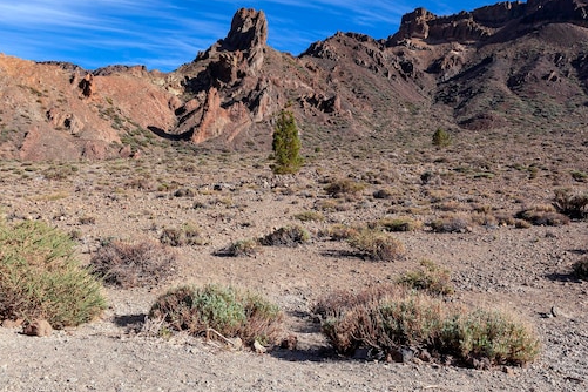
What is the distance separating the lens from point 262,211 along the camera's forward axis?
59.0 feet

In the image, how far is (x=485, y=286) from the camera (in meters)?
9.56

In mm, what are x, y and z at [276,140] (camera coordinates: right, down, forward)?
(-1133, -3595, 31402)

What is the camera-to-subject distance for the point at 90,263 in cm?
916

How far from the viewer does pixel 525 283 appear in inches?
387

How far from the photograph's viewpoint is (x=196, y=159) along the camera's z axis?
44937mm

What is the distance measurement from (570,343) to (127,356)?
5.68m

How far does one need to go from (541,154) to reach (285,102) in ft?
115

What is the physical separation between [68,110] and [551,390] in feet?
157

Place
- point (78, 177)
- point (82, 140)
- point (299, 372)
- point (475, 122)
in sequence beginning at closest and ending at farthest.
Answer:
point (299, 372) < point (78, 177) < point (82, 140) < point (475, 122)

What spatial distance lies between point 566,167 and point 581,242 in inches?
1078

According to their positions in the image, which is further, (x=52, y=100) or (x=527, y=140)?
(x=527, y=140)

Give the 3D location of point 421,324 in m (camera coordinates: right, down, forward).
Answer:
(1.47, 1.47, 5.62)

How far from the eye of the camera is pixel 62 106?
45.8m

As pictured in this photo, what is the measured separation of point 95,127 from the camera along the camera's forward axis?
4581cm

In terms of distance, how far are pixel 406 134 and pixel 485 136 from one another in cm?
1012

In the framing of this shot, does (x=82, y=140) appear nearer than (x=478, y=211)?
No

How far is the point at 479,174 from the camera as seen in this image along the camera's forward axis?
32558 millimetres

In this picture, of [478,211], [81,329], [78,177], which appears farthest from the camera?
[78,177]

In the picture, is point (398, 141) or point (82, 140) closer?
point (82, 140)

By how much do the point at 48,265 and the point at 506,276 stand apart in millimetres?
8639

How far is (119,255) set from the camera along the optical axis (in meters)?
9.28

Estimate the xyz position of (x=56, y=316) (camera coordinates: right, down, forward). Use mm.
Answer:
(-2846, 1443, 5866)
